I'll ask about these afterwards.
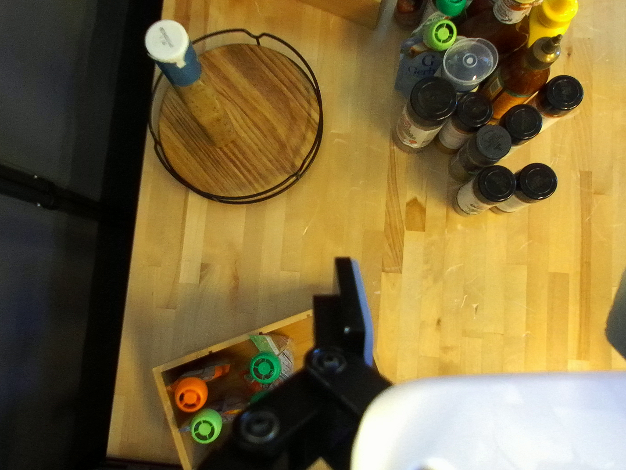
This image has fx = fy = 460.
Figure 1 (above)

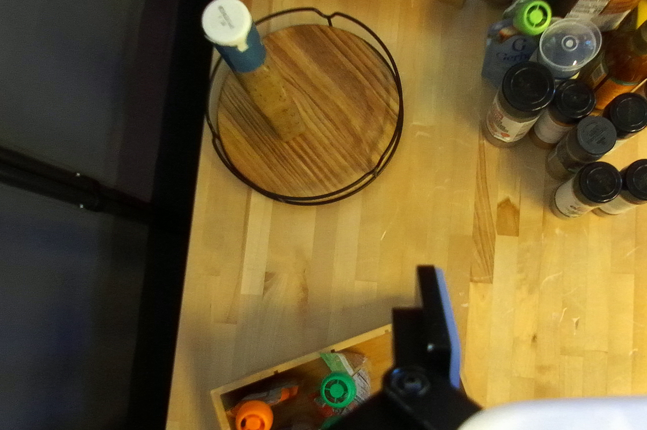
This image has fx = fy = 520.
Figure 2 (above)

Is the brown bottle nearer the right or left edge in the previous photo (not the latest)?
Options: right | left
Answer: right
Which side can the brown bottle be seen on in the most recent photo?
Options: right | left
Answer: right
